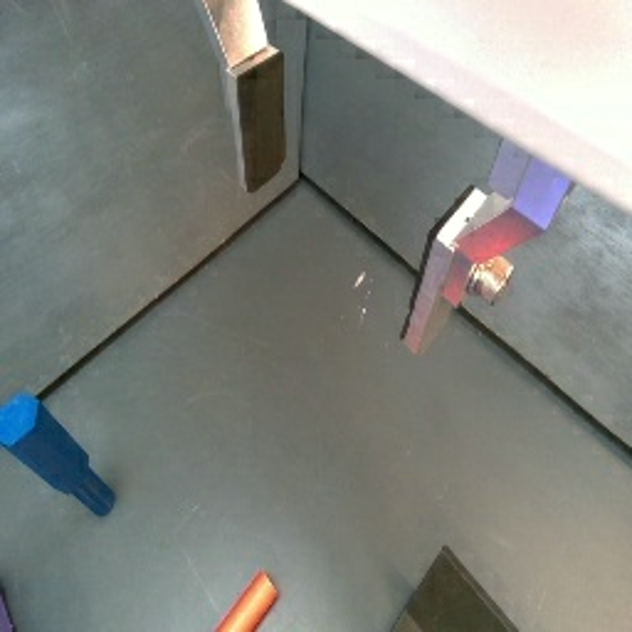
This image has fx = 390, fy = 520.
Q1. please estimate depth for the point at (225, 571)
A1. 0.250 metres

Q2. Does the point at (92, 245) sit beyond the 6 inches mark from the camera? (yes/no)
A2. yes

